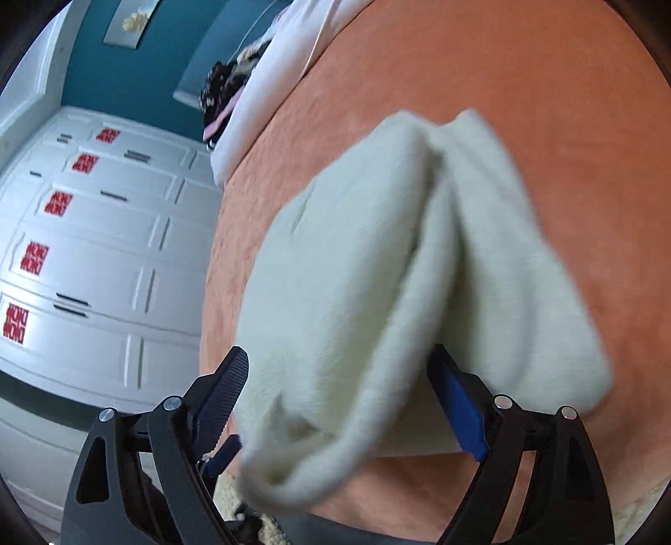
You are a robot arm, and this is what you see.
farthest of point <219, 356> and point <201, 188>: Point <201, 188>
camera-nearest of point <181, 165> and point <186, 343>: Point <186, 343>
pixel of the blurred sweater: <378, 294>
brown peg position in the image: Not in view
